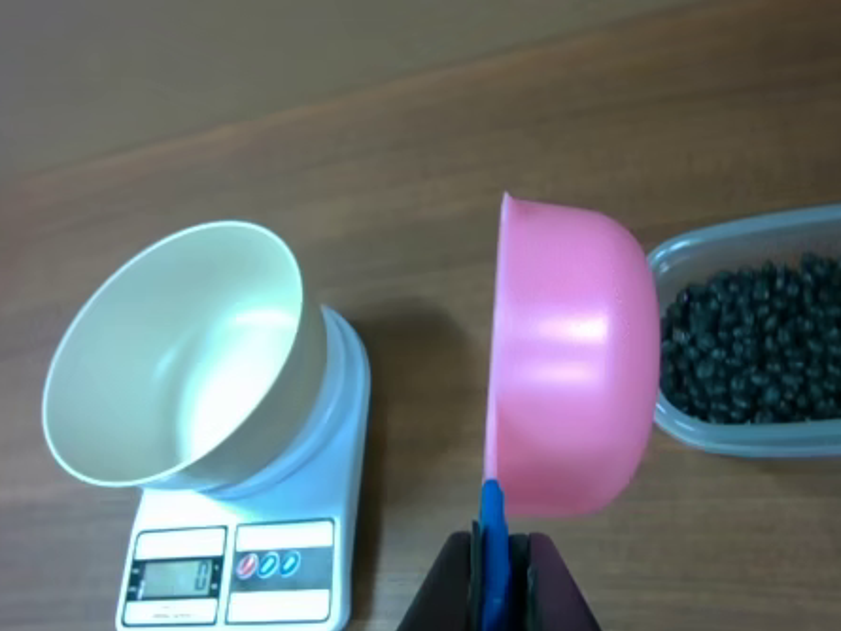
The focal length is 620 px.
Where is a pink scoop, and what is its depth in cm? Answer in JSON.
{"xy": [573, 388], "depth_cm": 10.1}
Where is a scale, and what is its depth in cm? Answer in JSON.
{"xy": [237, 573], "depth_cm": 35.4}
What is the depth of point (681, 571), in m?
0.31
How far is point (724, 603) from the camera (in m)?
0.30
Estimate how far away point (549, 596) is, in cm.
7.1
